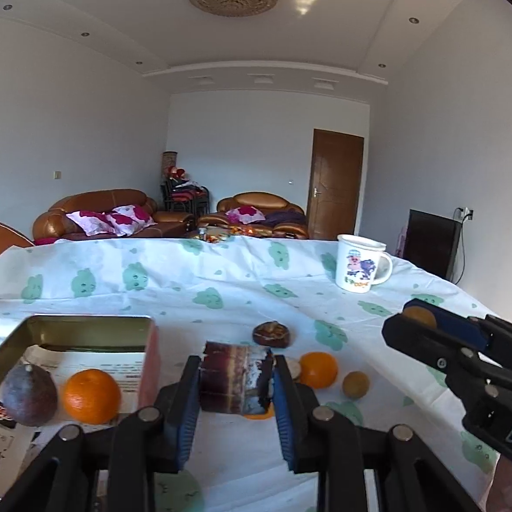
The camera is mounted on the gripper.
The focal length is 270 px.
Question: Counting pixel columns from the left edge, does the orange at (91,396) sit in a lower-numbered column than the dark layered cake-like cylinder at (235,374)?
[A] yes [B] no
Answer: A

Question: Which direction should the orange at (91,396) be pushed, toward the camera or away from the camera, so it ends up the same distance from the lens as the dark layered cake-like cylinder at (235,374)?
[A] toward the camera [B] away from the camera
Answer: A

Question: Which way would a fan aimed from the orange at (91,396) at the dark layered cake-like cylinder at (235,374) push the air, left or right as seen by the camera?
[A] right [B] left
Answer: A

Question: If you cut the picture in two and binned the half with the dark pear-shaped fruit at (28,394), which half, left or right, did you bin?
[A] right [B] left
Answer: B

